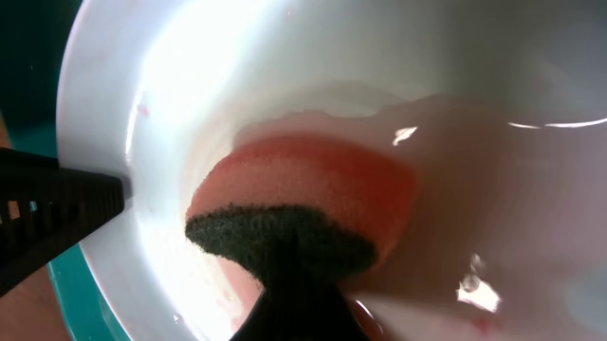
sensor-to-point at (164, 27) distance: 0.09 m
Euclidean the point at (164, 27)–the point at (561, 98): 0.10 m
the point at (561, 98) camera depth: 0.06 m
the point at (319, 188) camera range: 0.07 m
